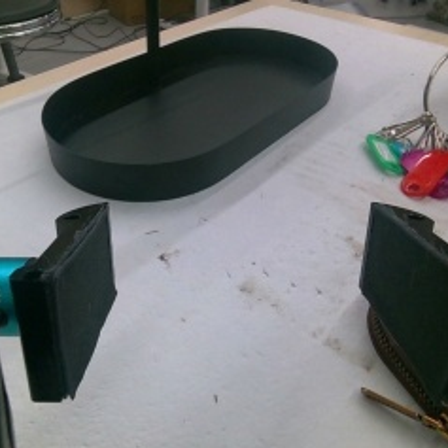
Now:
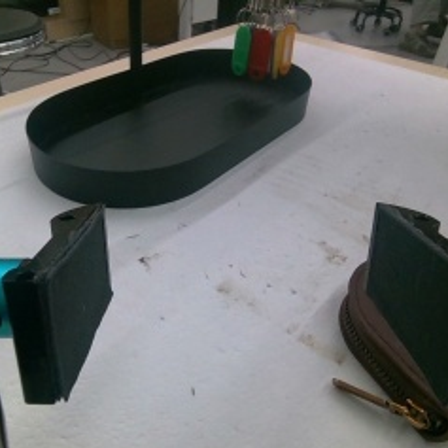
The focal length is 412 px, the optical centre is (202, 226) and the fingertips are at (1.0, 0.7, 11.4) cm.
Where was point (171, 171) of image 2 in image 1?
[189, 162]
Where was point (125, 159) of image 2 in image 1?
[143, 149]
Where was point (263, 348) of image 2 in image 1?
[288, 353]
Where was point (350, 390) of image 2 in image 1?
[379, 400]
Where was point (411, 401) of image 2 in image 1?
[446, 416]
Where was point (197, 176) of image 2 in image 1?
[217, 167]
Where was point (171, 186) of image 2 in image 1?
[190, 178]
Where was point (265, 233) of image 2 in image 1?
[289, 228]
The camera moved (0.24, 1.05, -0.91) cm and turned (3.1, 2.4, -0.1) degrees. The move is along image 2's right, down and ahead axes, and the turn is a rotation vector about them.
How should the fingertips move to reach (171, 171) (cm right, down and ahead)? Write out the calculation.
In image 1: (189, 162)
Lens distortion: small
Without the rotation = (189, 162) rotated by (-3.1, -2.4, 0.1) degrees = (172, 185)
Shift in y = 185 - 171 = 14 px
Pixels from centre = 185 - 226 = -41 px
Depth = (focal length * move down - pixels from centre * move ahead) / shift = (412 * 1.05 - (-41) * (-0.91)) / 14 = (432.6 - 37.31) / 14 = 395.29 / 14 = 28.2 cm
Right of the camera = (x - centre x) * depth / focal length = (171 - 202) * 28.2 / 412 = -2.1 cm
Down from the camera = (y - centre y) * depth / focal length = (171 - 226) * 28.2 / 412 = -3.8 cm
From the fingertips = (right, down, depth) - fingertips = (-2.1, -3.8, 28.2) - (1.0, 0.7, 11.4) = (-3.1, -4.5, 16.8) cm
Is that point where the fingertips would close? no
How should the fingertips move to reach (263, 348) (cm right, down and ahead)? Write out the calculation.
In image 1: (288, 353)
Lens distortion: small
Without the rotation = (288, 353) rotated by (-3.1, -2.4, 0.1) degrees = (271, 377)
Shift in y = 377 - 348 = 29 px
Pixels from centre = 377 - 226 = 151 px
Depth = (focal length * move down - pixels from centre * move ahead) / shift = (412 * 1.05 - 151 * (-0.91)) / 29 = (432.6 - (-137.41)) / 29 = 570.01 / 29 = 19.7 cm
Right of the camera = (x - centre x) * depth / focal length = (263 - 202) * 19.7 / 412 = 2.9 cm
Down from the camera = (y - centre y) * depth / focal length = (348 - 226) * 19.7 / 412 = 5.8 cm
From the fingertips = (right, down, depth) - fingertips = (2.9, 5.8, 19.7) - (1.0, 0.7, 11.4) = (1.9, 5.1, 8.3) cm
Is that point where the fingertips would close? no
